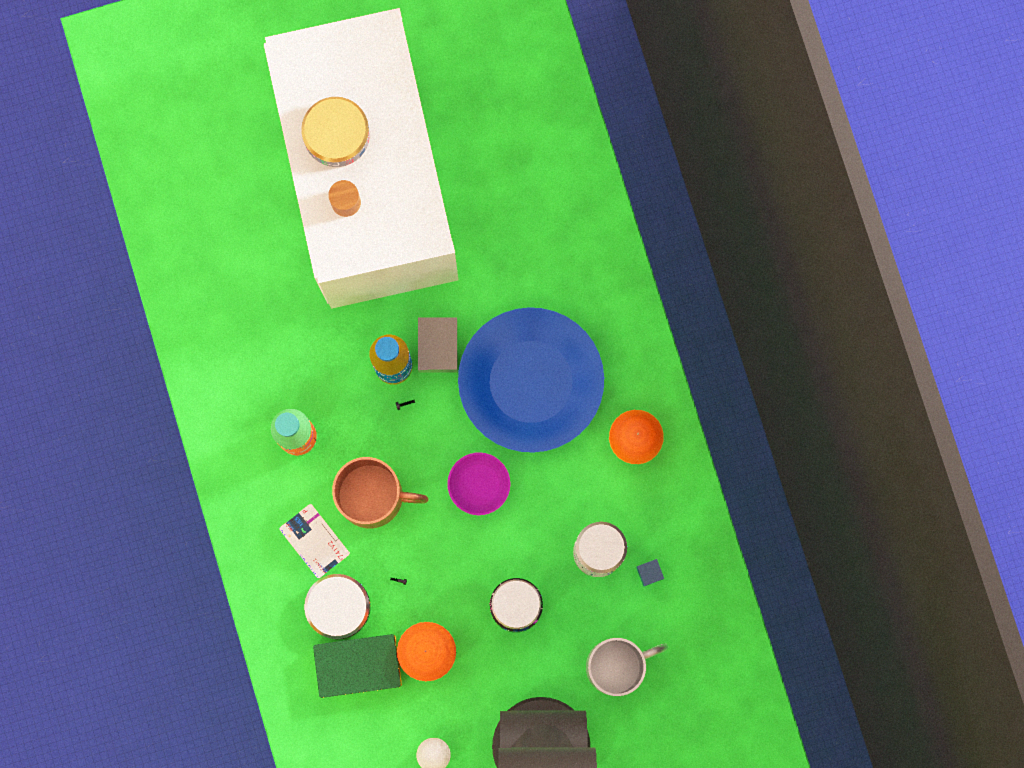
The 3D distance between the sponge located at <357, 665> and the bottle located at <294, 432> comes to 1.1 feet.
The photo places the can located at <600, 549> at a depth of 9.4 feet.
From the lens, the bottle located at <294, 432> is about 9.3 feet away.
The sponge located at <357, 665> appears at a camera distance of 9.6 feet.
In this image, the depth of the spot at <507, 437> is roughly 9.8 feet.
